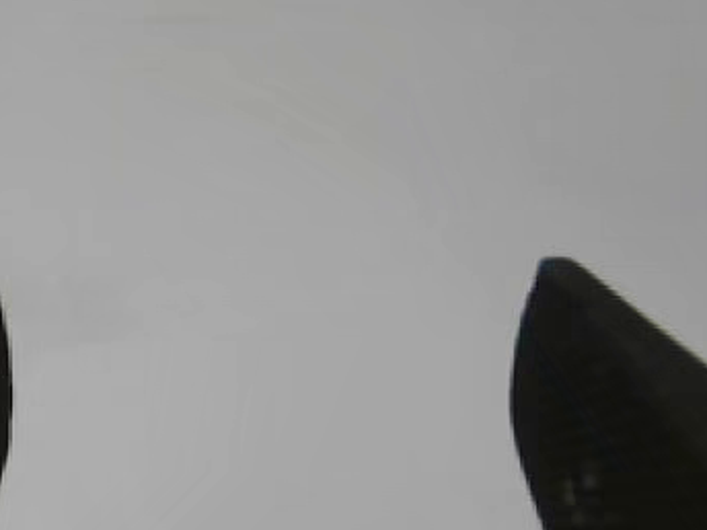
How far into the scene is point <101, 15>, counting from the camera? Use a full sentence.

The estimated depth of point <101, 15> from the camera is 425 mm.

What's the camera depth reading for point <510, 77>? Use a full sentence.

Point <510, 77> appears at a camera distance of 423 mm.

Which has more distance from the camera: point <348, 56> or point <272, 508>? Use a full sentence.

Between point <348, 56> and point <272, 508>, the one that lies farther from the camera is point <348, 56>.

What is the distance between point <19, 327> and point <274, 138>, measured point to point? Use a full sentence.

From point <19, 327> to point <274, 138> it is 121 mm.

